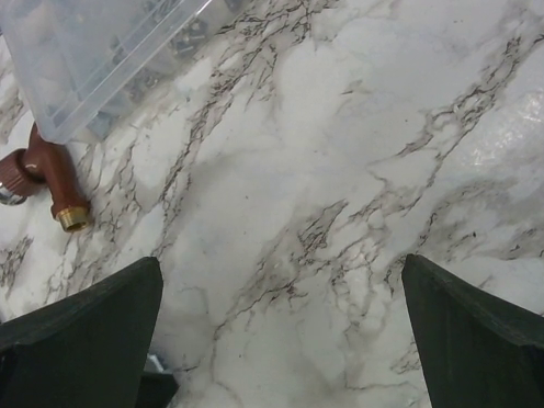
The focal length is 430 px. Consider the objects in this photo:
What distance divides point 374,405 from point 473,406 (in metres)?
0.174

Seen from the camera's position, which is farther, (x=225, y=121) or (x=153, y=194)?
(x=153, y=194)

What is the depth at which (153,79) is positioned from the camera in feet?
1.059

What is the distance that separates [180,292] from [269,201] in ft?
0.328

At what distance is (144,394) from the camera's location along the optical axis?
278 millimetres

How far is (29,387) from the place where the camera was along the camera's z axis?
7.8 cm

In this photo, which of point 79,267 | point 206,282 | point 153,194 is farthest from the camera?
point 79,267

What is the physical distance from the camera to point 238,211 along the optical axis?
29.3cm

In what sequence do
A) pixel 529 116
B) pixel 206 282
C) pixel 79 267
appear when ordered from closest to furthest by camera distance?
pixel 529 116 < pixel 206 282 < pixel 79 267

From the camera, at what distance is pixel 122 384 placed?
11.6cm

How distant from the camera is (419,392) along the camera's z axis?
0.758 feet

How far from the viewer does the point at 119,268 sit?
35.1 centimetres

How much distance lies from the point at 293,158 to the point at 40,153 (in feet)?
0.733

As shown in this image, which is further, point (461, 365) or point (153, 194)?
point (153, 194)

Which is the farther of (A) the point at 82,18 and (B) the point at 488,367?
(A) the point at 82,18

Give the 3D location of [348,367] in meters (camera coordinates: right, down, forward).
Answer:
(0.046, 0.098, 0.252)

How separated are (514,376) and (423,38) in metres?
0.205

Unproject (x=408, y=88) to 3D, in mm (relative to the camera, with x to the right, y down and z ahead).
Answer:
(76, -64, 236)

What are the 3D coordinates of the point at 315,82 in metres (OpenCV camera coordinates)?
(0.027, -0.074, 0.265)

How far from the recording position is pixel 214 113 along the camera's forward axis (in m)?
0.303

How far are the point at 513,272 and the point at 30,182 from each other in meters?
0.364

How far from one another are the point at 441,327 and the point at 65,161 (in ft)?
1.133

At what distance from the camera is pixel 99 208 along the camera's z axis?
36.3 centimetres
